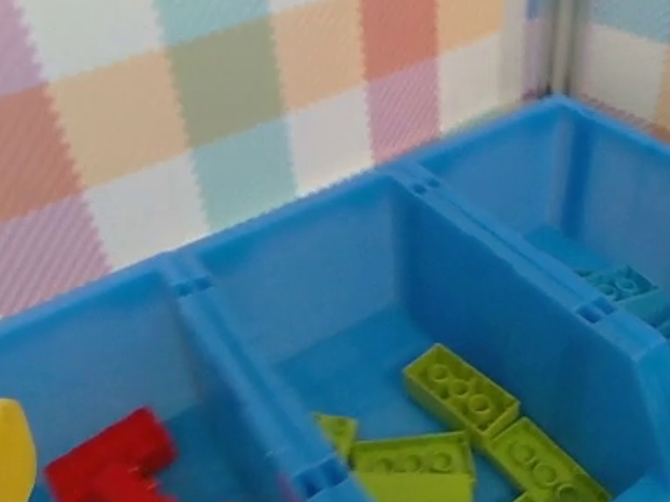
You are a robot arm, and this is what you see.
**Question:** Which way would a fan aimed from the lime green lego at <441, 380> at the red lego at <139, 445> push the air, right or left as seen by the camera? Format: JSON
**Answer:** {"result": "left"}

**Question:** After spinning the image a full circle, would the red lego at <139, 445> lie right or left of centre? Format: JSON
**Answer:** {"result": "left"}

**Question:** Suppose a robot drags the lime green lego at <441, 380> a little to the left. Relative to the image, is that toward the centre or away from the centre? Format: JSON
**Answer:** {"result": "toward the centre"}

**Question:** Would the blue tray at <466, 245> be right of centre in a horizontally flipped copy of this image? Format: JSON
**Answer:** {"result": "no"}

